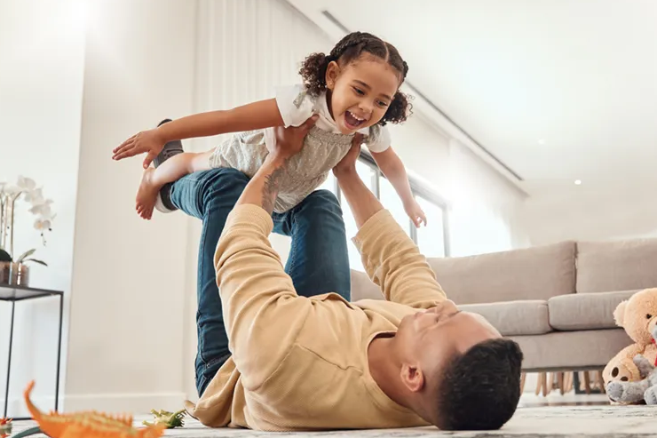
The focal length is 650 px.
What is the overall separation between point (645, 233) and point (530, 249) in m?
5.67

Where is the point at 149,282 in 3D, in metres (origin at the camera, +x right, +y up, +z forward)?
(-0.88, -0.32, 3.22)

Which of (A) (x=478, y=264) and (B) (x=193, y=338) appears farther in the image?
(A) (x=478, y=264)

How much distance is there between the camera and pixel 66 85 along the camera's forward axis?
310 cm

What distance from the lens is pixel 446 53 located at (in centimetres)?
531

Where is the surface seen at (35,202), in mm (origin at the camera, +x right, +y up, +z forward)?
(-1239, 71, 2775)

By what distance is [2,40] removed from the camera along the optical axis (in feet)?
10.7

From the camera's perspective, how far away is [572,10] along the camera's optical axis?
4.68 meters

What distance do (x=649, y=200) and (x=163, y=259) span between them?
24.6 feet

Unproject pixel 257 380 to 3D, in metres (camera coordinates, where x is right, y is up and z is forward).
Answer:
(-0.11, -0.25, 1.00)

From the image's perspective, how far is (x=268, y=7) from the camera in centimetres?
449

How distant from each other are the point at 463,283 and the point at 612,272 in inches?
35.2

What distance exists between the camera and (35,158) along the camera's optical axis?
313 centimetres

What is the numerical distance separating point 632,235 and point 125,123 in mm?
7777

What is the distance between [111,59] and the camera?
3201 mm

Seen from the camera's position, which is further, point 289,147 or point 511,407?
point 289,147

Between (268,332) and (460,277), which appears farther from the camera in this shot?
(460,277)

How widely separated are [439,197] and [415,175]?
76 cm

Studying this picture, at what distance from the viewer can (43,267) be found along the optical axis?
2.98 metres

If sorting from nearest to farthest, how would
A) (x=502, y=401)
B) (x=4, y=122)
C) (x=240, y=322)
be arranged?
1. (x=502, y=401)
2. (x=240, y=322)
3. (x=4, y=122)

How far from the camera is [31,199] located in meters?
2.77

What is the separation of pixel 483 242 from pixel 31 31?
5837 millimetres

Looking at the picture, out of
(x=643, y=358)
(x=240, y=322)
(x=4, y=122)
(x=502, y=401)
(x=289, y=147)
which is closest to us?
(x=502, y=401)
